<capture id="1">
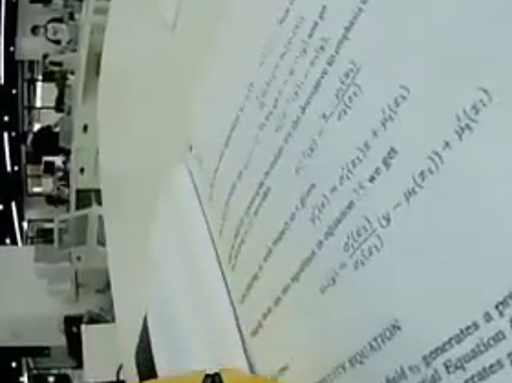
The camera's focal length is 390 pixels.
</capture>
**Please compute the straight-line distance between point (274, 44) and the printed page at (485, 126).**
8.5 cm.

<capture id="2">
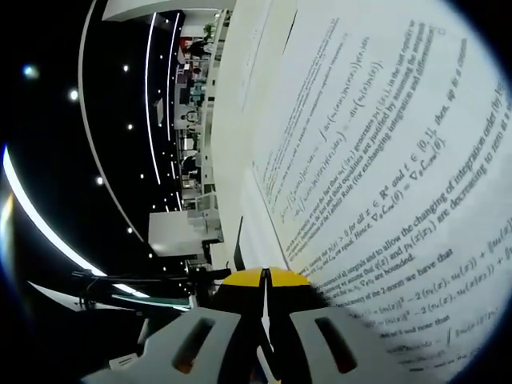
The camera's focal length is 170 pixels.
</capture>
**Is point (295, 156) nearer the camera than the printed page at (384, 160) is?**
No.

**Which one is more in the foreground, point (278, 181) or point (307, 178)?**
Point (307, 178).

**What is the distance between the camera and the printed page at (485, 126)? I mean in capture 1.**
6.1 cm.

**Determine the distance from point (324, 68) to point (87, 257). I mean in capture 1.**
344.0 cm.

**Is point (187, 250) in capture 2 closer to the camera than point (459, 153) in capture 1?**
No.

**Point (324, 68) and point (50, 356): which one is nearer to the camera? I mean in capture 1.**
Point (324, 68).

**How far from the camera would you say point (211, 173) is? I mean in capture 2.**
255.9 cm.

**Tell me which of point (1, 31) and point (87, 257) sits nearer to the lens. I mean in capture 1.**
Point (87, 257).

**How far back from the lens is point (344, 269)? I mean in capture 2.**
7.1 cm.

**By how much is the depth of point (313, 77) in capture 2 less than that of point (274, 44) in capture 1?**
4.7 cm.

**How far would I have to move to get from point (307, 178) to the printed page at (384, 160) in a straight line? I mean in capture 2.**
5.3 cm.

